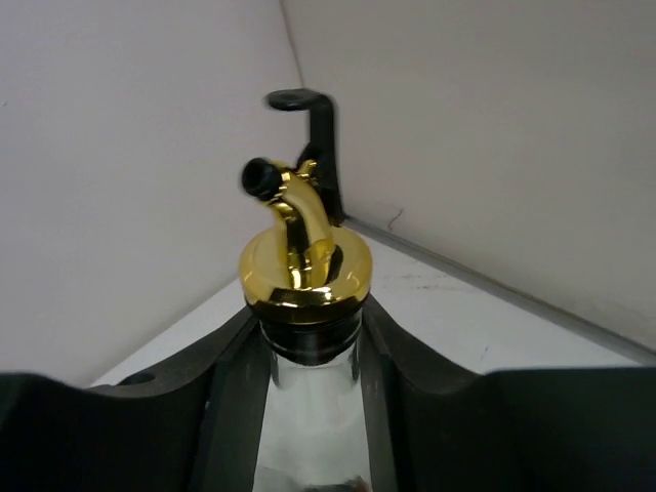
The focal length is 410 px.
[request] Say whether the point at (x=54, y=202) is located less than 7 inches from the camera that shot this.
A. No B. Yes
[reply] A
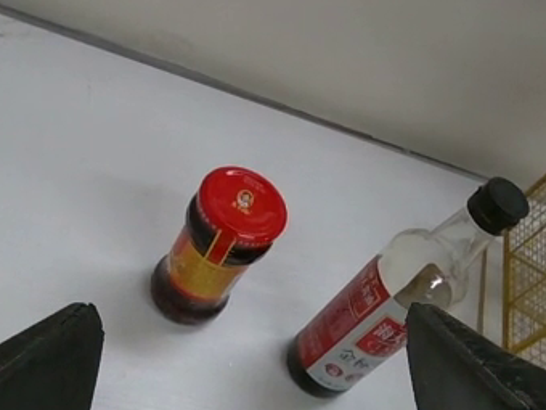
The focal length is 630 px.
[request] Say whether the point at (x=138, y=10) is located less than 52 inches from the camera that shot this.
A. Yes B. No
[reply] A
